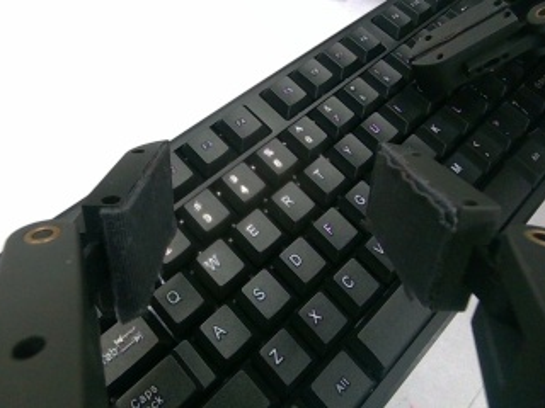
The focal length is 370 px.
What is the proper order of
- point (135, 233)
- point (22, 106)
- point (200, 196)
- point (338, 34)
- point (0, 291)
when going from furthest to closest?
1. point (338, 34)
2. point (22, 106)
3. point (200, 196)
4. point (135, 233)
5. point (0, 291)

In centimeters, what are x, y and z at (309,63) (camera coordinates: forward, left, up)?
(17.9, -1.7, 6.8)

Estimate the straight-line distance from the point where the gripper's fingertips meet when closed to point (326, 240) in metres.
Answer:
0.05

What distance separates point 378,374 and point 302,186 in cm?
7.5

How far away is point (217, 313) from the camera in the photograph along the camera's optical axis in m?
0.12

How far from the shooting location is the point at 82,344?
0.170 ft

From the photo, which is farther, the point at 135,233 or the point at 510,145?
the point at 510,145

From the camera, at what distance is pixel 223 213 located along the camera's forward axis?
0.458 ft

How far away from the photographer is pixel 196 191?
0.472 feet

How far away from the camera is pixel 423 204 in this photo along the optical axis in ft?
0.28

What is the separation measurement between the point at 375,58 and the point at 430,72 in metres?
0.03

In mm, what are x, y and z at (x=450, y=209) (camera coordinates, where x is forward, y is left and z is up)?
(77, -36, -1)

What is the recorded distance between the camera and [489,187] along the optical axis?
16.7 cm

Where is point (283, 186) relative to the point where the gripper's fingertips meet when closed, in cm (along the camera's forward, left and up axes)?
(4.6, -0.7, 0.3)

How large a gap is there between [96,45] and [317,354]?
18.9cm

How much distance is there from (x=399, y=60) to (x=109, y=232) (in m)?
0.17

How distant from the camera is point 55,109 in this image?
0.17 metres

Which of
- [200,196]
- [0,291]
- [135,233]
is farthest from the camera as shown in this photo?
[200,196]

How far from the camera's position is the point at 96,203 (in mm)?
76

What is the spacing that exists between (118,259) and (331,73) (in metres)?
0.14

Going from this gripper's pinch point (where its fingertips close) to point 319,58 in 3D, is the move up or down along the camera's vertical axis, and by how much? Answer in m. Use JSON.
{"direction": "up", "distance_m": 0.068}

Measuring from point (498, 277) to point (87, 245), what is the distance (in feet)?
0.27

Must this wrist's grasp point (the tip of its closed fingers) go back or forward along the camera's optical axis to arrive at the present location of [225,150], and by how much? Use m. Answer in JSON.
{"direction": "forward", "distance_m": 0.044}

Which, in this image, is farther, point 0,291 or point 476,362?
point 476,362

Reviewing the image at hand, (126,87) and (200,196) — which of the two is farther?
(126,87)

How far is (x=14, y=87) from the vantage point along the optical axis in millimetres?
173

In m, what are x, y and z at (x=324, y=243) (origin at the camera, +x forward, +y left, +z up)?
(0.142, -0.019, -0.015)
